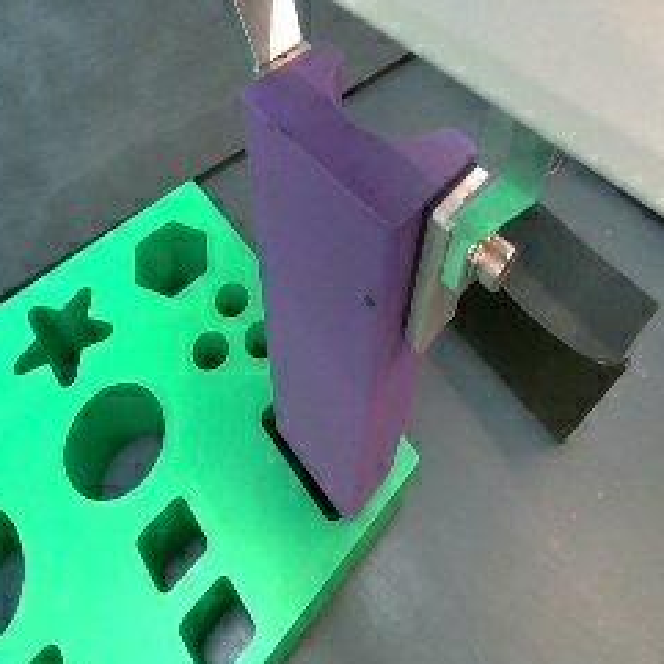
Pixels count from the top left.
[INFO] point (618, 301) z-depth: 32.7 centimetres
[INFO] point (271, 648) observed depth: 19.3 centimetres
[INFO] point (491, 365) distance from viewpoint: 32.5 centimetres
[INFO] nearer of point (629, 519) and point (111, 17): Point (629, 519)
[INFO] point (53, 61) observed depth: 32.9 centimetres
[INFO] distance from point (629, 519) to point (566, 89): 29.2 centimetres
